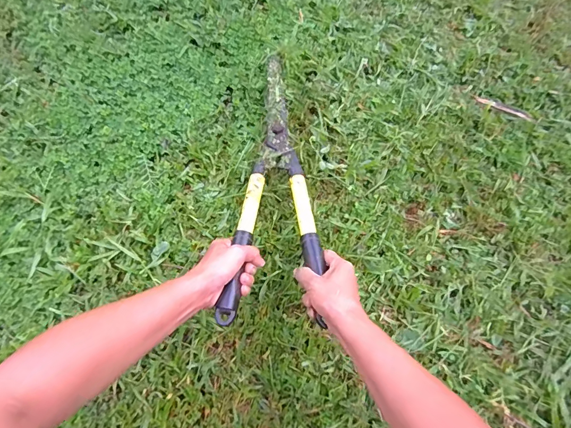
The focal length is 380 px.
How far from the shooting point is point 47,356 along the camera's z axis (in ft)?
1.09

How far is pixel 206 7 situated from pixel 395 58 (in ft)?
1.39

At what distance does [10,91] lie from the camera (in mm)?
729

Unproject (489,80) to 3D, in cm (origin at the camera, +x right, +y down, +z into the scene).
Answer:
(43.1, -28.1, 81.3)

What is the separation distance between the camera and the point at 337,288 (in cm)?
47.3

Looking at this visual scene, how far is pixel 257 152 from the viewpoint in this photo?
0.67 m

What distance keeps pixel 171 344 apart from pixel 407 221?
0.44m

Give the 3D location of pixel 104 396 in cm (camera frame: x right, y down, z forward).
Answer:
(-26.5, 26.8, 54.1)

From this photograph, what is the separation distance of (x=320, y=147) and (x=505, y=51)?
1.646 feet

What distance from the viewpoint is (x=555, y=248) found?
0.68 metres

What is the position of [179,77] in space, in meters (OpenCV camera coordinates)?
(-0.212, -0.273, 0.745)

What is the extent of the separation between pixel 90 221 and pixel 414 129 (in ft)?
2.02

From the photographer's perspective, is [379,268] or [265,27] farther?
[265,27]

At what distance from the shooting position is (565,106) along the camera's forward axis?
80.5cm

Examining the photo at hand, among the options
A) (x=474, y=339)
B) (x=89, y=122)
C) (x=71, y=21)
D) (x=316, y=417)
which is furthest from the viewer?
(x=71, y=21)

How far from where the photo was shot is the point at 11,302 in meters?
0.57

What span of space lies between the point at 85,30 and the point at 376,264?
748 mm

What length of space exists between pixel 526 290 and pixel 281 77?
562 mm

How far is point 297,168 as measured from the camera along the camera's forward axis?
0.65 m

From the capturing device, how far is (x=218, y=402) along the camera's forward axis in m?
0.55

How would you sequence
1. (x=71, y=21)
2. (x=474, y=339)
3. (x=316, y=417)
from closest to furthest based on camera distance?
(x=316, y=417) → (x=474, y=339) → (x=71, y=21)

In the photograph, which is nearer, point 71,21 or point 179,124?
point 179,124

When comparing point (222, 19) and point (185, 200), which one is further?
point (222, 19)
